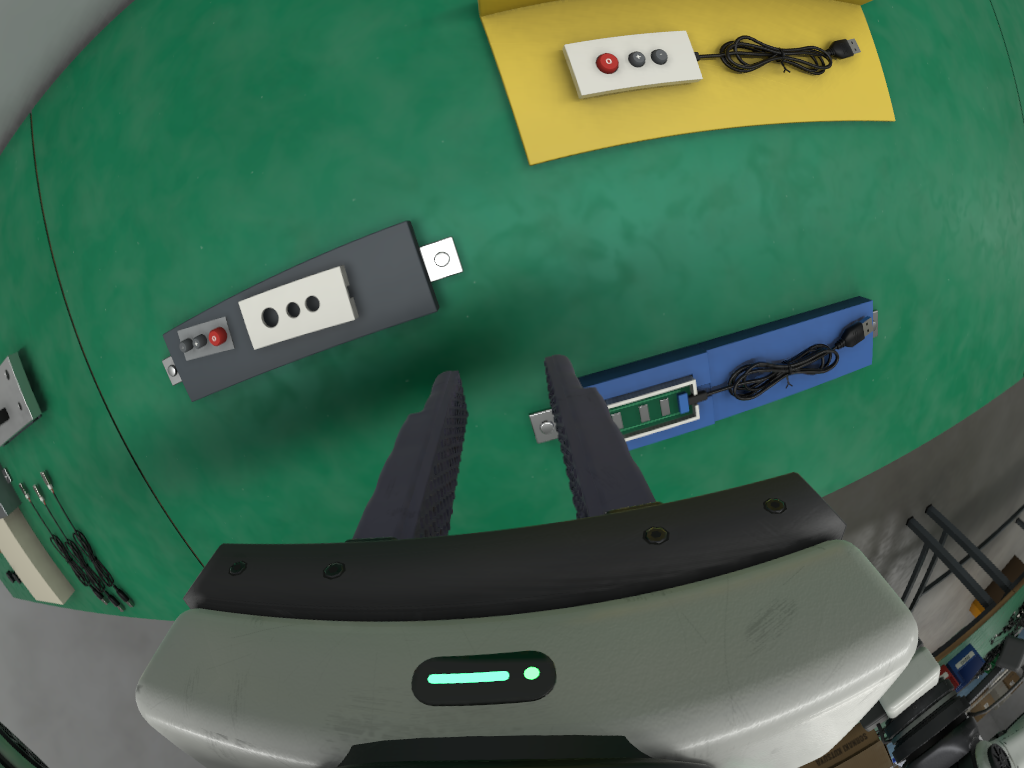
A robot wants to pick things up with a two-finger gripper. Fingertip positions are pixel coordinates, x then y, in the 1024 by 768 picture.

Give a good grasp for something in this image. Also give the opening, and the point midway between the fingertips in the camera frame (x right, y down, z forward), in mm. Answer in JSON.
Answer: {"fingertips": [[273, 259], [315, 368]], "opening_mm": 82, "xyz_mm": [-149, -47, 268]}

